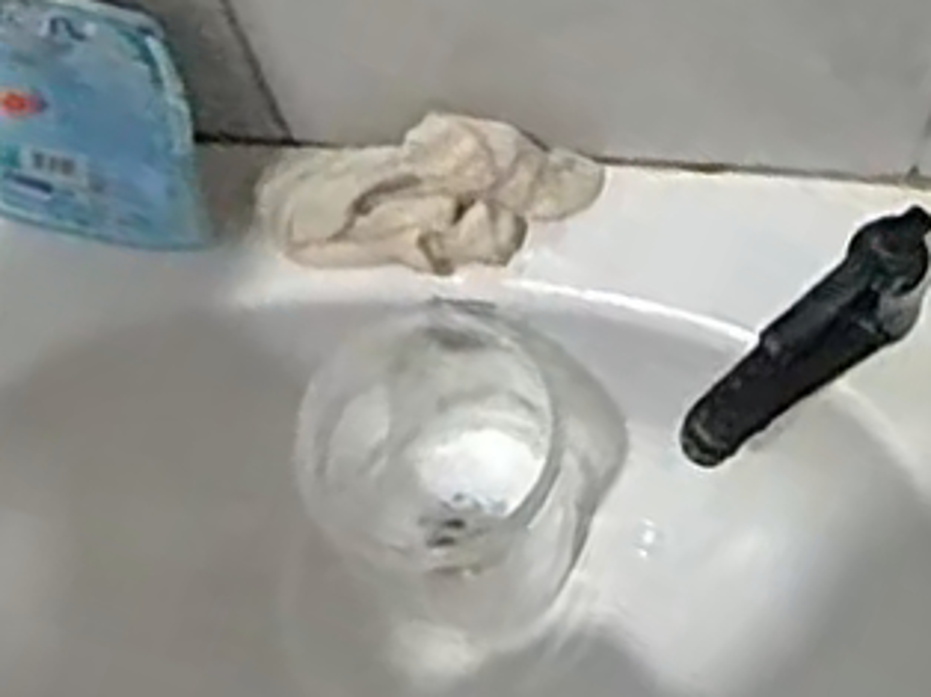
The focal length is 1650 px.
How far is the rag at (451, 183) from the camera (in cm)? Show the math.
Opposite edges: (257, 183), (593, 203)
Actual span ≈ 12.6 cm
Apparent span = √((593 − 257)² + (203 − 183)²) = 337 px
Distance from the camera = focal length × actual span / apparent span = 1650 × 12.6 / 337 = 61.7 cm
